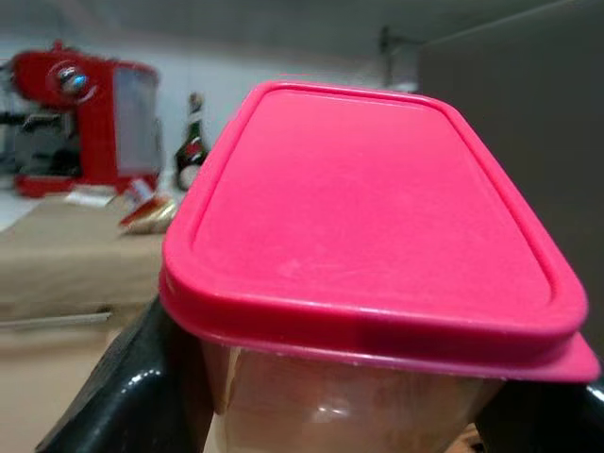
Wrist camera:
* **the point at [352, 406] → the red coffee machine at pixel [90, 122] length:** 87.9 centimetres.
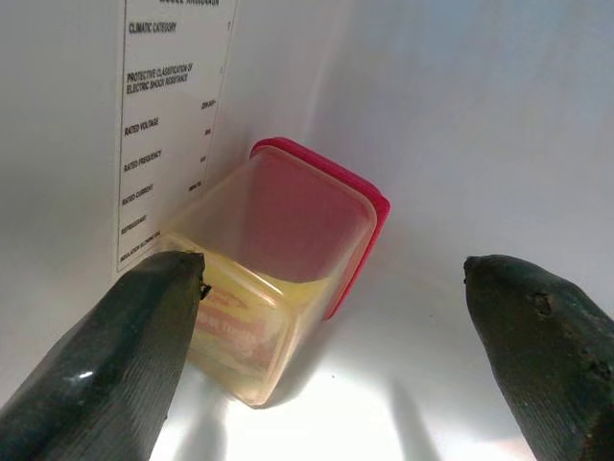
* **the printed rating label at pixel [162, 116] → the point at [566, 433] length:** 10.8 centimetres.
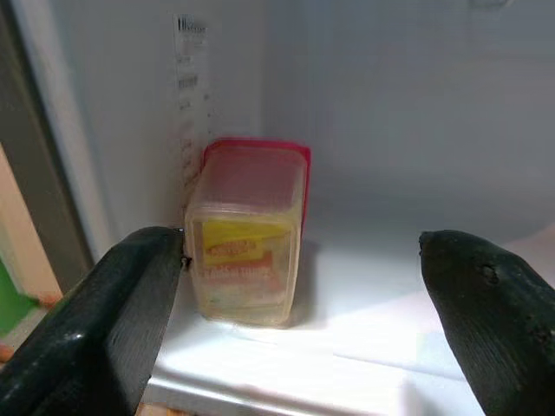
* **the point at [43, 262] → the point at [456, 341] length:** 16.3 centimetres.
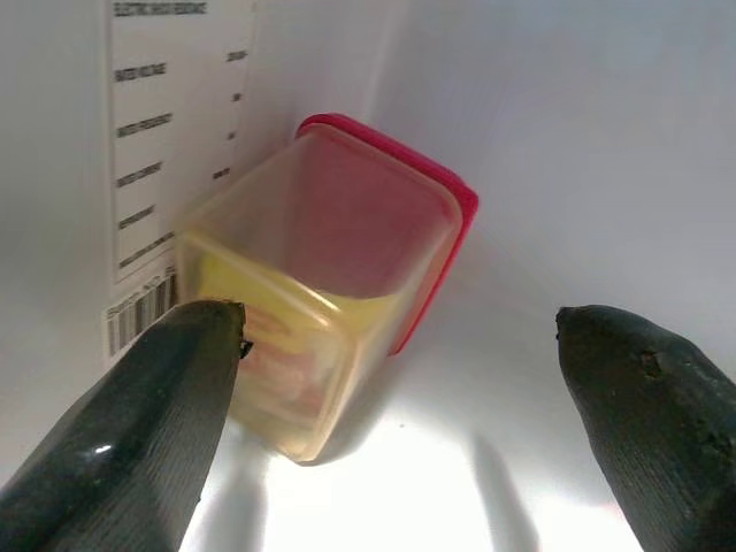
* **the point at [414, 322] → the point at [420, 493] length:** 6.7 centimetres.
